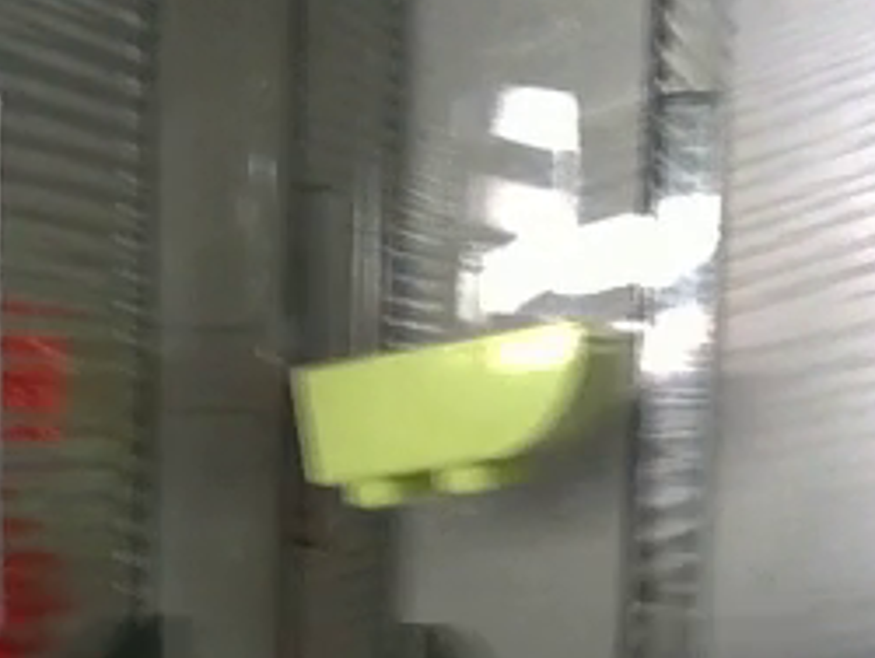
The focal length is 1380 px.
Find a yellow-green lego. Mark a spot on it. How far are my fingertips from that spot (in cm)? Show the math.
Where the fingertips would meet: at (284, 651), depth ≈ 14.9 cm
Yellow-green lego: at (449, 414), depth ≈ 21.7 cm
Ahead = object depth − fingertip depth = 21.7 − 14.9 = 6.8 cm
Right of the fingertips ≈ 2.3 cm
Down from the fingertips ≈ -3.0 cm
Distance = √(ahead² + right² + down²) = √(6.8² + 2.3² + (-3.0)²) = 7.8 cm
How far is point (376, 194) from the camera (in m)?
0.288
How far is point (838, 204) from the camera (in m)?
0.274
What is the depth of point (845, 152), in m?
0.273
